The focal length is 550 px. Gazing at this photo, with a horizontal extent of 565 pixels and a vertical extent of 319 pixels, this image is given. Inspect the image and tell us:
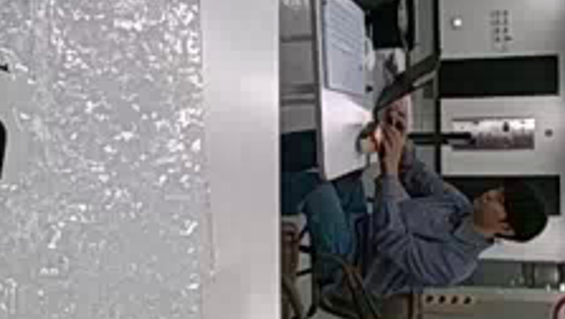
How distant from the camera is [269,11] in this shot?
25.60 inches

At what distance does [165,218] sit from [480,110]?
876.4 cm

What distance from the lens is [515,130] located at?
824.0 cm

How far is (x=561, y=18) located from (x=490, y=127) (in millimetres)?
2007

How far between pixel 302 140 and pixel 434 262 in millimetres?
651

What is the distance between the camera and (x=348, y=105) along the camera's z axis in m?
1.382

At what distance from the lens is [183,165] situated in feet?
1.470

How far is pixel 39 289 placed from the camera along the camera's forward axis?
327 millimetres

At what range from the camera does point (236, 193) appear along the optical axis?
56.5cm

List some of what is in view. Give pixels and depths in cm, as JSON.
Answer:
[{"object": "wrap", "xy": [87, 140], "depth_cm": 35.8}]

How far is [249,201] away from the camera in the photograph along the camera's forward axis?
59.6cm

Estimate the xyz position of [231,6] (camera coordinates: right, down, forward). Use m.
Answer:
(-0.048, -0.151, 0.556)

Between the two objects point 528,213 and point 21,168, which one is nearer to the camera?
point 21,168

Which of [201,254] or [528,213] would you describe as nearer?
[201,254]

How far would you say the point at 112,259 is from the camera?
372mm

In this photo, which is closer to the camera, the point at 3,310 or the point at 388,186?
the point at 3,310

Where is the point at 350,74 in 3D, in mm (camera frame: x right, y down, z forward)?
(178, -218, 1400)

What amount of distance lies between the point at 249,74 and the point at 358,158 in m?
0.909
